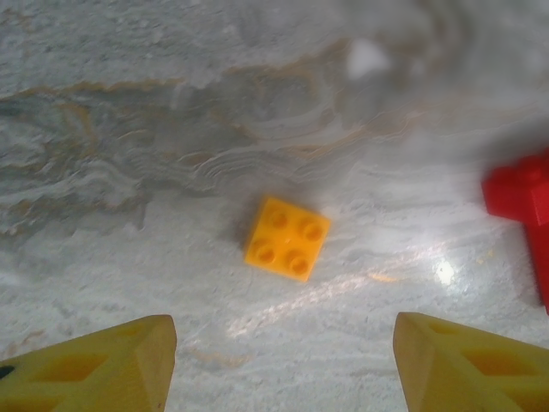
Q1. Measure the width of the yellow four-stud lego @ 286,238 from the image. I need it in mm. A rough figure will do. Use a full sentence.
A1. A gripper closing on the yellow four-stud lego @ 286,238 needs an opening of about 32 mm.

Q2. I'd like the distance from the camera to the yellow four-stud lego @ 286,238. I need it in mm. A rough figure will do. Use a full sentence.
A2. The image puts the yellow four-stud lego @ 286,238 at a depth of 151 mm.

